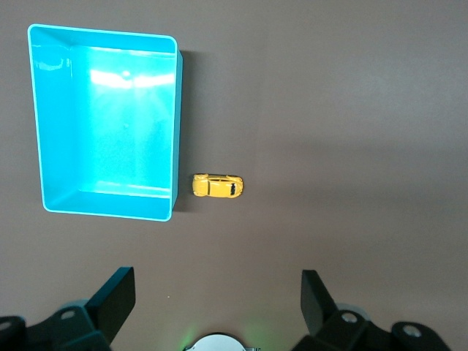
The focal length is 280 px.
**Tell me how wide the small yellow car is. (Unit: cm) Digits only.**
4.6

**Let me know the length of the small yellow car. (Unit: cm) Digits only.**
10.6

